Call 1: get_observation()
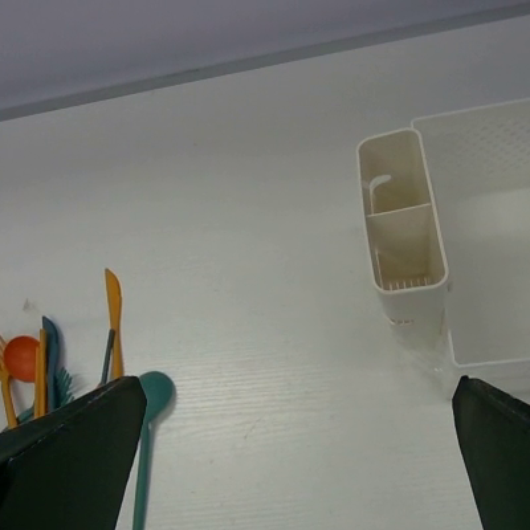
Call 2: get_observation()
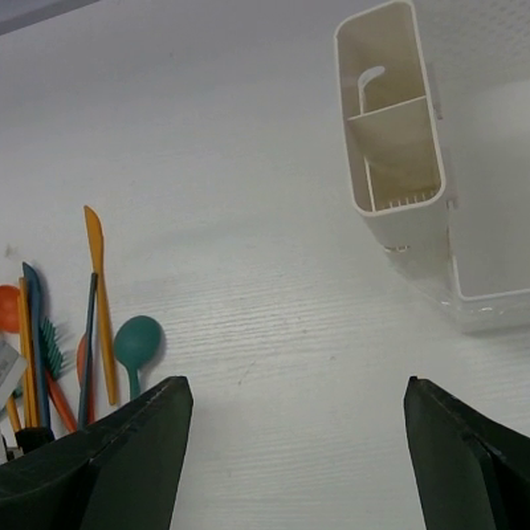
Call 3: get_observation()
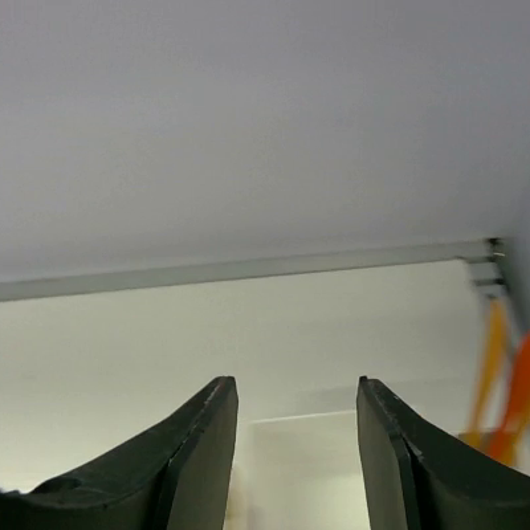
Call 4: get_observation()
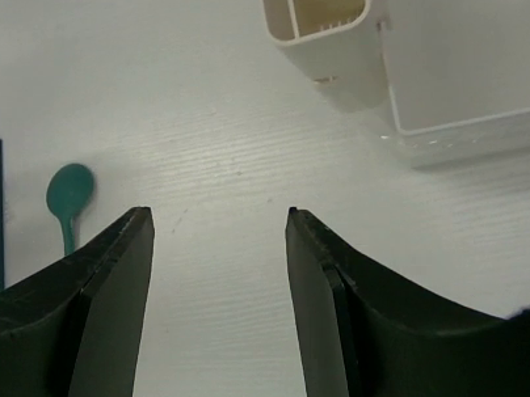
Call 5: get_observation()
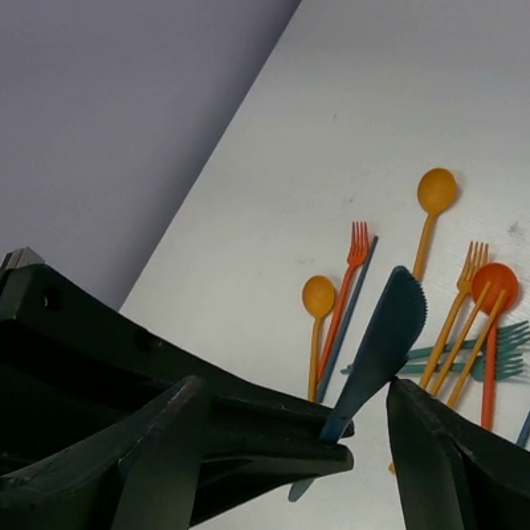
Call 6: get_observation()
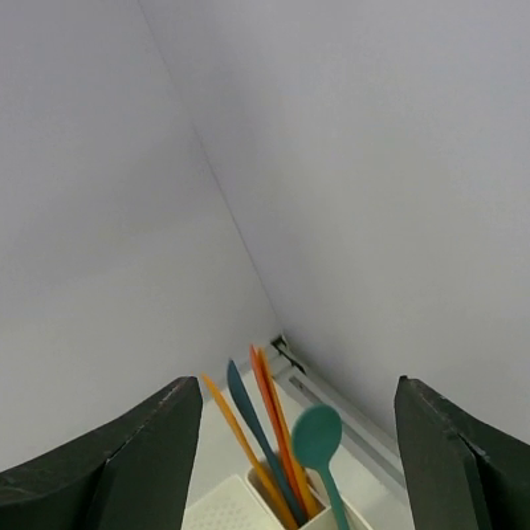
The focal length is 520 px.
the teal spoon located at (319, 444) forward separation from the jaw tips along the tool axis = 8 cm
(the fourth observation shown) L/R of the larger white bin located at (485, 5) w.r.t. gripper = Right
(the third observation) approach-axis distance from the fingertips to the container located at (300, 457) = 10 cm
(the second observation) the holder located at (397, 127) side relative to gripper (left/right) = Right
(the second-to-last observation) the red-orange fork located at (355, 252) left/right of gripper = Right
